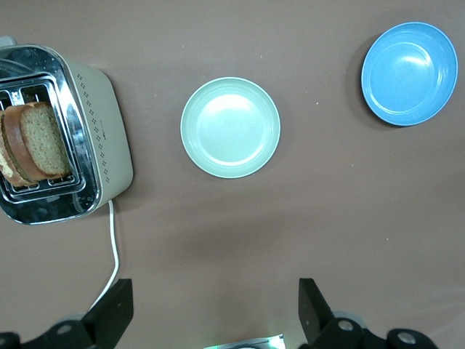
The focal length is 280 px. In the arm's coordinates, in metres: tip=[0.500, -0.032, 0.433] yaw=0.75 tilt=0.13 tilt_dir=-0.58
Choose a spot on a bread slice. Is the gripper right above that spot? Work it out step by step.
Bread slice: at (34, 138)
Spot straight below the gripper: (223, 164)
Gap right in the image: about -0.247 m
Gap up in the image: about 0.075 m
Image right, in the arm's axes = (cos(yaw), sin(yaw)) = (cos(0.75), sin(0.75)) = (0.732, 0.682)
Image up, in the arm's axes = (-sin(yaw), cos(yaw)) = (-0.682, 0.732)
Move = gap right * image right + gap up * image up = -0.247 * (0.732, 0.682) + 0.075 * (-0.682, 0.732) = (-0.232, -0.114) m
Goal = tip + move = (0.500, -0.032) + (-0.232, -0.114) = (0.268, -0.146) m
Length of the move = sqrt((-0.232)^2 + (-0.114)^2) = 0.258 m
Lined up (within 0.02 m)? 0.258 >= 0.02, so no
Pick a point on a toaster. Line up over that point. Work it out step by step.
Toaster: at (38, 74)
Spot straight below the gripper: (223, 164)
Gap right in the image: about -0.246 m
Gap up in the image: about 0.158 m
Image right, in the arm's axes = (cos(yaw), sin(yaw)) = (cos(0.75), sin(0.75)) = (0.732, 0.682)
Image up, in the arm's axes = (-sin(yaw), cos(yaw)) = (-0.682, 0.732)
Move = gap right * image right + gap up * image up = -0.246 * (0.732, 0.682) + 0.158 * (-0.682, 0.732) = (-0.288, -0.052) m
Goal = tip + move = (0.500, -0.032) + (-0.288, -0.052) = (0.212, -0.084) m
Length of the move = sqrt((-0.288)^2 + (-0.052)^2) = 0.293 m
Lined up already (within 0.02 m)? 0.293 >= 0.02, so no
